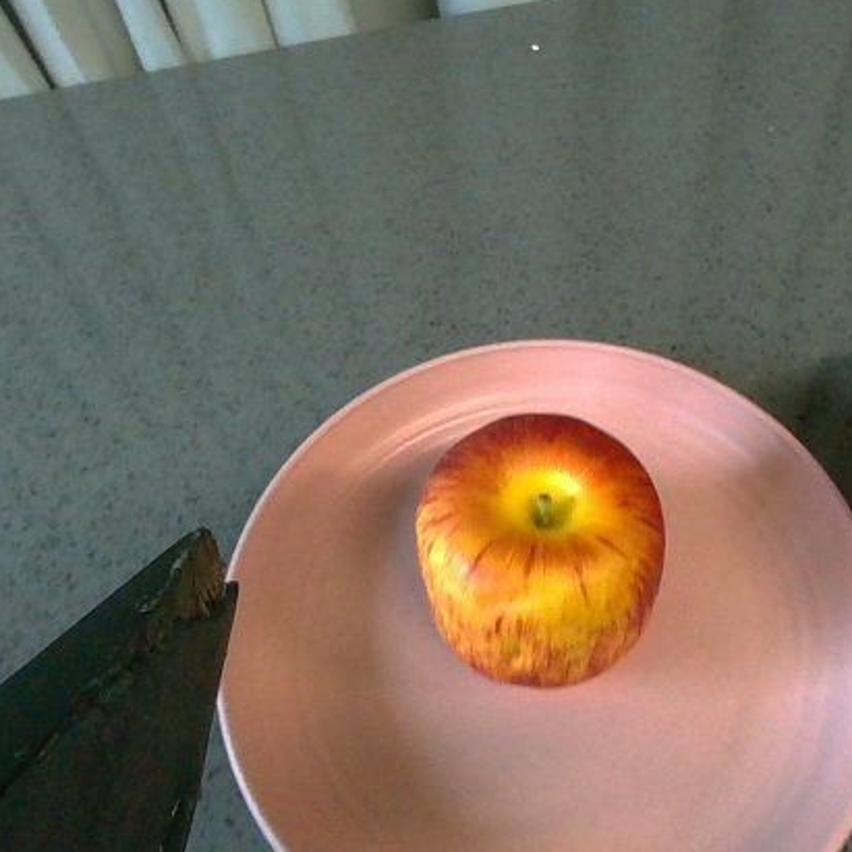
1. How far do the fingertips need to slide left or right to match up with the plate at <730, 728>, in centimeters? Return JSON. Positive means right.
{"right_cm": 6}
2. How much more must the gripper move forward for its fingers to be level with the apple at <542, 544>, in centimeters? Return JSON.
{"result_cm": 8}
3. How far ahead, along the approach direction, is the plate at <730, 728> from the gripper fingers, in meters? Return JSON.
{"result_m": 0.07}
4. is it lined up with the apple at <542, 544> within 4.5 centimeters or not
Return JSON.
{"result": false}
